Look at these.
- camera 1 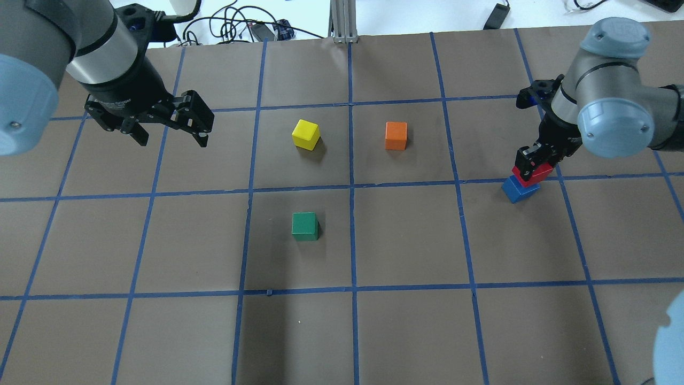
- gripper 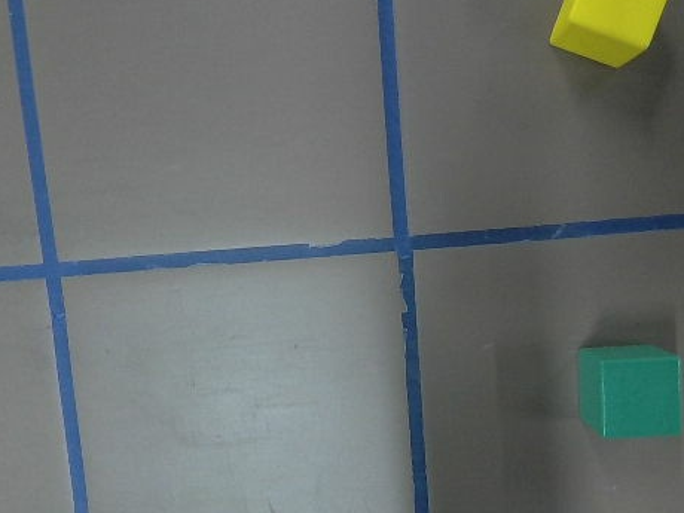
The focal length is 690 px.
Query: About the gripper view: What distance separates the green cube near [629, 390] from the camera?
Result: 41.7 centimetres
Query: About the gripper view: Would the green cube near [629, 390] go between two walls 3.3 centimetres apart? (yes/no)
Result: no
